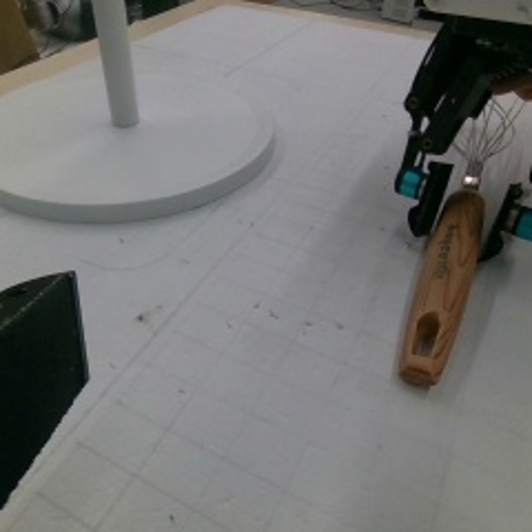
**Question:** Across, is the wooden handle at (453, 244) bigger than 0.99 cm?
A) No B) Yes
**Answer:** B

**Question:** how far away is the wooden handle at (453, 244) from the camera in this shot
A) 15.3 cm B) 23.6 cm
**Answer:** B

